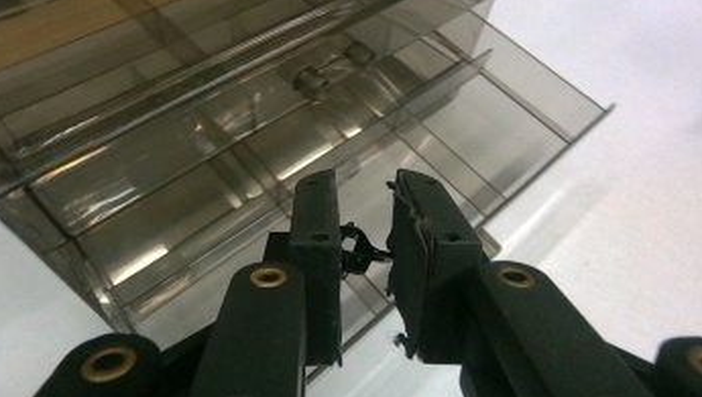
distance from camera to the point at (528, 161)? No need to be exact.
271 mm.
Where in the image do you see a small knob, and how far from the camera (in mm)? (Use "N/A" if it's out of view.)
(312, 78), 161 mm
